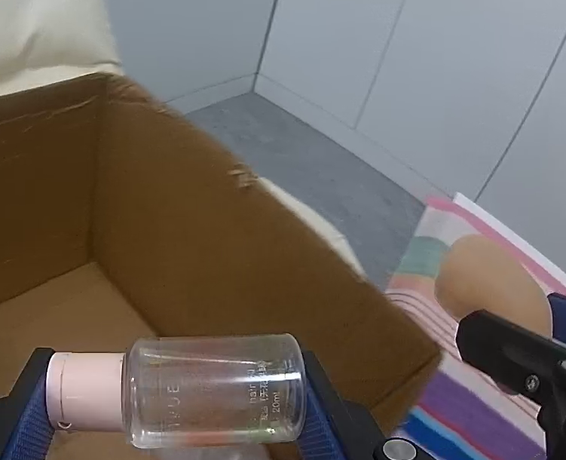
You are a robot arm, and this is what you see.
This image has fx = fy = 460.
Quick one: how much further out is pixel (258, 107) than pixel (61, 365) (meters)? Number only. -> 1.537
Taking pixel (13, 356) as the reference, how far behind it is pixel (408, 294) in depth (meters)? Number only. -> 0.166
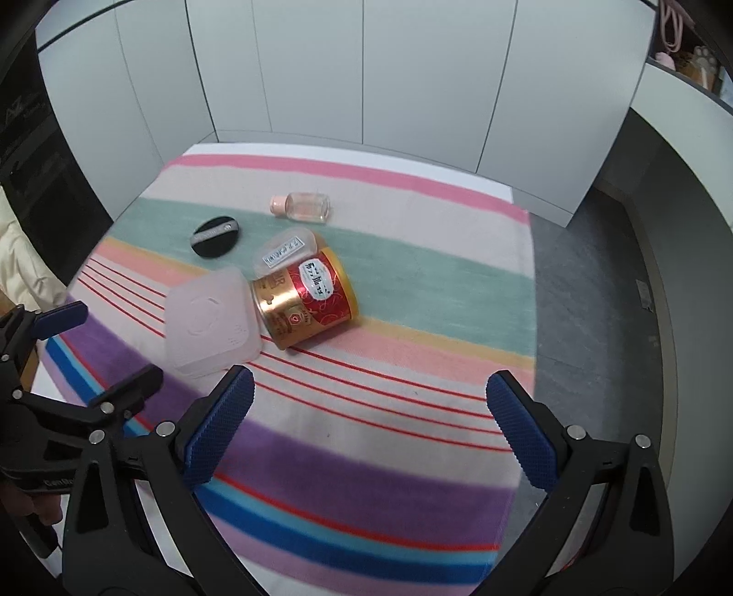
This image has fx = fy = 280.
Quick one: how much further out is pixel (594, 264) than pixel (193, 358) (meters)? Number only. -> 0.668
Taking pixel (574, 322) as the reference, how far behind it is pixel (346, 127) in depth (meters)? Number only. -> 0.287
